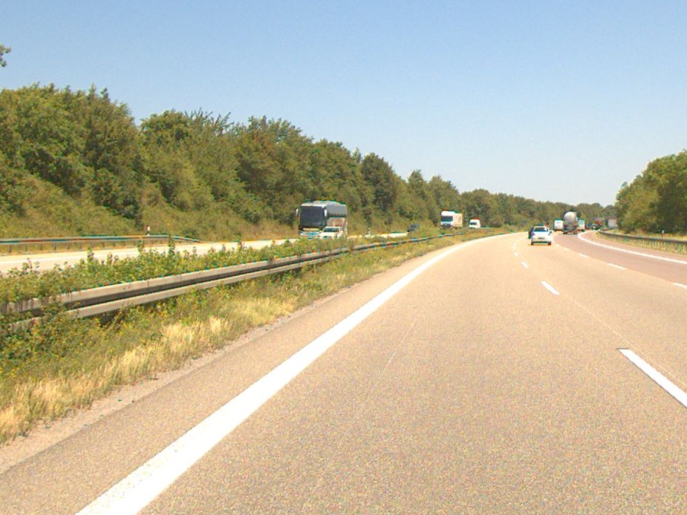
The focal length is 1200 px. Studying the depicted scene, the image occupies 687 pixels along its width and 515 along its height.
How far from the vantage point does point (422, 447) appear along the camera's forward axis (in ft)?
27.2

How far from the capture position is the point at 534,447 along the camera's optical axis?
27.4ft

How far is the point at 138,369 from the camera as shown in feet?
41.8

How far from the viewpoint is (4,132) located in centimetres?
7346

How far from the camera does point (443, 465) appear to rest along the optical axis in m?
7.78

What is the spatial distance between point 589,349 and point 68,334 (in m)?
6.23

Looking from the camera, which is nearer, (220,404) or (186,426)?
(186,426)

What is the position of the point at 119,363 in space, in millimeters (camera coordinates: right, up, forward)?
(-2281, -1031, 12765)

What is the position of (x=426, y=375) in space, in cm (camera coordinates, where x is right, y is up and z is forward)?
(86, -116, 1233)

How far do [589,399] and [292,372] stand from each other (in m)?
3.51

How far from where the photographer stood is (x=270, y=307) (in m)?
20.8

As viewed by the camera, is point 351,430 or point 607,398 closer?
point 351,430

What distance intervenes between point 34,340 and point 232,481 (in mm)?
5464

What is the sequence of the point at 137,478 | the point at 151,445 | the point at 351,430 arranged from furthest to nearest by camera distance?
the point at 351,430
the point at 151,445
the point at 137,478

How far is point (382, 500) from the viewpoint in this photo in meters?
6.78

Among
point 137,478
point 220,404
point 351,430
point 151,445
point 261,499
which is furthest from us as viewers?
point 220,404

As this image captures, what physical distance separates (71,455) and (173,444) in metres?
0.71

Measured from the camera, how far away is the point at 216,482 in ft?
23.9

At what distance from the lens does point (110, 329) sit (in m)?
14.5

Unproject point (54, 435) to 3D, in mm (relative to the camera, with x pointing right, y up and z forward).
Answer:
(-2097, -1245, 9188)

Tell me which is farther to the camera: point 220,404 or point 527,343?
point 527,343

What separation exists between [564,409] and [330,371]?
340cm

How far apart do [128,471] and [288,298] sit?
16.2 metres
